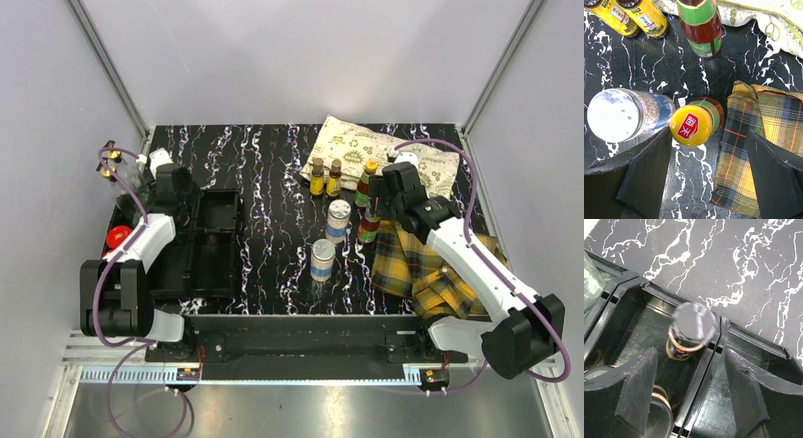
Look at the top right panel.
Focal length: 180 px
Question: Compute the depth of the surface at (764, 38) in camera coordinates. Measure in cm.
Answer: Maybe 30.3 centimeters.

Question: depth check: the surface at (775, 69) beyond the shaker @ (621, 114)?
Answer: yes

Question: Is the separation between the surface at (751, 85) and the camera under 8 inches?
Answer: no

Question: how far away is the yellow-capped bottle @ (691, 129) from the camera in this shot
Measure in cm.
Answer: Its depth is about 13.6 centimeters.

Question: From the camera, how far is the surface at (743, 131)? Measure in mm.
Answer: The depth is 291 millimeters.

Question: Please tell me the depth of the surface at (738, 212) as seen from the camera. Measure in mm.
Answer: Roughly 297 millimeters.

